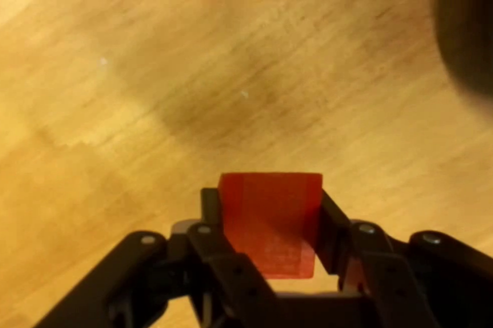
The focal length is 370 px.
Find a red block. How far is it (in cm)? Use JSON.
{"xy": [270, 201], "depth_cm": 15.1}
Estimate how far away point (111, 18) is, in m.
0.21
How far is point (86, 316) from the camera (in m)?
0.09
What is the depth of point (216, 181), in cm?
26.2
